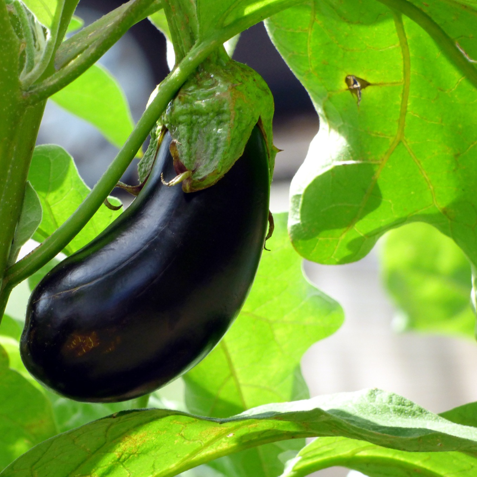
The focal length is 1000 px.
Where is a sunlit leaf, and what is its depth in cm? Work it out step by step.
Position in the image: (64, 195)
Edges: (37, 146), (87, 242)
Size in pixels = sqrt((87 - 37)^2 + (242 - 146)^2) = 108 px
Physical size: about 5.7 cm
Distance from the camera = focal length * physical size / size in pixels = 1000 * 5.7 / 108 = 52.8 cm
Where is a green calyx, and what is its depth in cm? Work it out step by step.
Position in the image: (217, 121)
Edges: (182, 188), (247, 66)
Size in pixels = sqrt((247 - 182)^2 + (188 - 66)^2) = 138 px
Physical size: about 5.5 cm
Distance from the camera = focal length * physical size / size in pixels = 1000 * 5.5 / 138 = 39.9 cm
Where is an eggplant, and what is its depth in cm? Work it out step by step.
Position in the image: (151, 286)
Edges: (46, 386), (268, 169)
Size in pixels = sqrt((268 - 46)^2 + (386 - 169)^2) = 310 px
Physical size: about 12.0 cm
Distance from the camera = focal length * physical size / size in pixels = 1000 * 12.0 / 310 = 38.7 cm
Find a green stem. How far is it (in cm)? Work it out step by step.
Position in the image: (110, 172)
Edges: (12, 287), (216, 40)
Size in pixels = sqrt((216 - 12)^2 + (287 - 40)^2) = 320 px
Physical size: about 12.4 cm
Distance from the camera = focal length * physical size / size in pixels = 1000 * 12.4 / 320 = 38.8 cm
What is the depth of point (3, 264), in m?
0.381
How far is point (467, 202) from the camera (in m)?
0.507
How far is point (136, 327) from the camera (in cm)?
37.9
